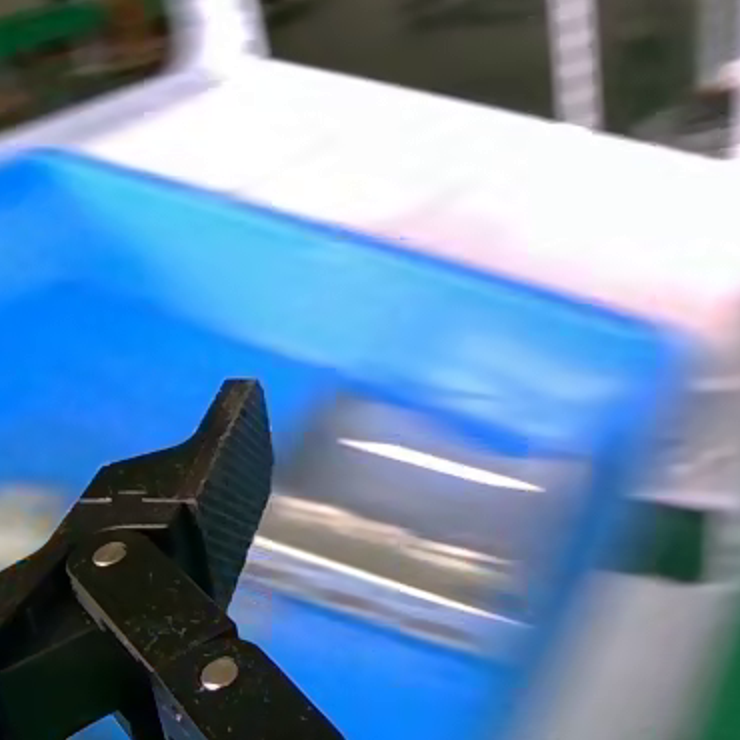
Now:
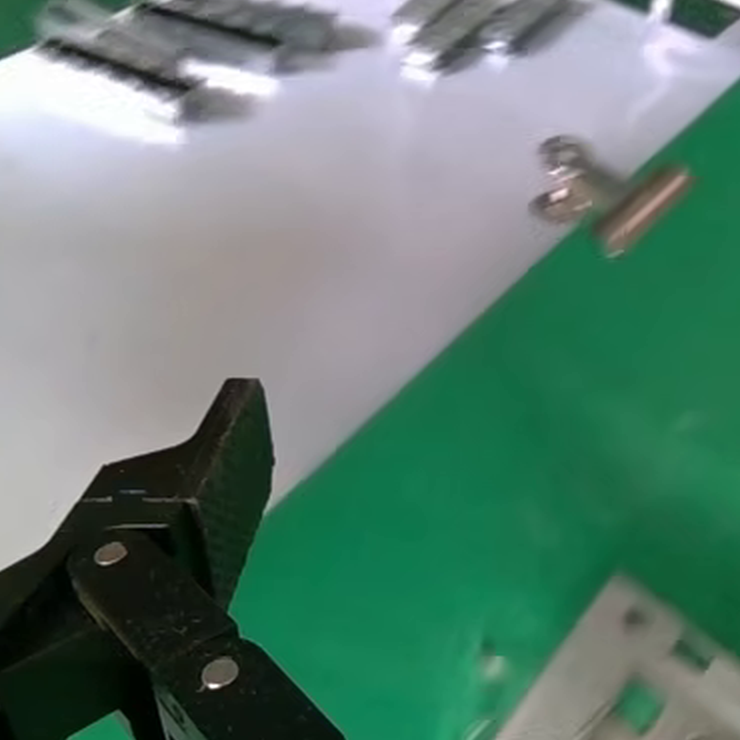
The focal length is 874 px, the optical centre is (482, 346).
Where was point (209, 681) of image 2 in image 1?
on the gripper
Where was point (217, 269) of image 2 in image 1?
out of view
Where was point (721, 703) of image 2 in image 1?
out of view
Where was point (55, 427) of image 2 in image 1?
out of view
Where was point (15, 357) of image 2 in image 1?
out of view
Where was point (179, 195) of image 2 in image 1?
out of view
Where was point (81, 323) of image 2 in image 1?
out of view
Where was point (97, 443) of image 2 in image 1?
out of view
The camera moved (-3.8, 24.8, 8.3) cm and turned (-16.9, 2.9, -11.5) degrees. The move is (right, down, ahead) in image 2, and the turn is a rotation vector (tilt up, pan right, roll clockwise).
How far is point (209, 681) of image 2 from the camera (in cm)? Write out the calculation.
Match in image 1: it moves with the camera, so can't triangulate
Depth by eye ≈ 8.7 cm
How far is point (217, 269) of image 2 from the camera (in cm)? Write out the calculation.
Match in image 1: out of view, so can't triangulate
Depth by eye ≈ 43.2 cm
